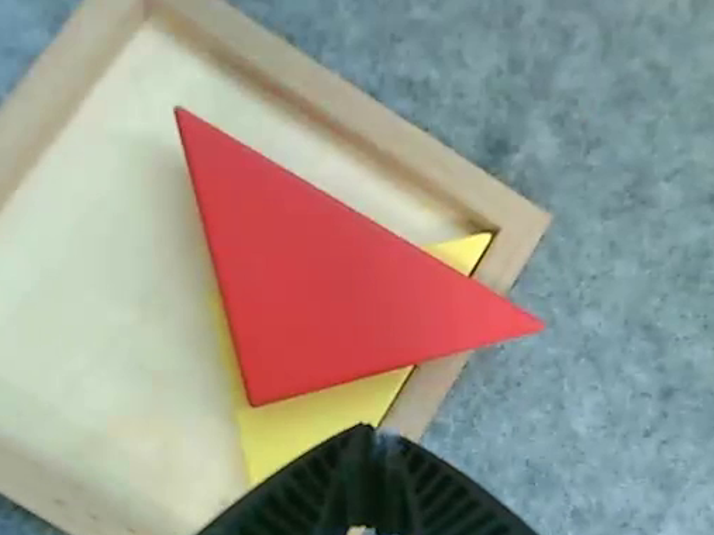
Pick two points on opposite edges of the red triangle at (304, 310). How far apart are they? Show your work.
True size ≈ 4.7 cm
Edges: (251, 401), (361, 214)
Size in the image = √((361 − 251)² + (401 − 214)²) = 217 px
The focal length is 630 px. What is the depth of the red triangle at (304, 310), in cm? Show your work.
Distance = focal length × true size / size in the image = 630 × 4.7 / 217 = 13.6 cm
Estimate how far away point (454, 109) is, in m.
0.167
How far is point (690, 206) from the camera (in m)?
0.173
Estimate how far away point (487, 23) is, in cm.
17.1
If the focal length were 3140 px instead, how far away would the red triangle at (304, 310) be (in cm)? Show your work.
Distance = focal length × true size / size in the image = 3140 × 4.7 / 217 = 68.0 cm
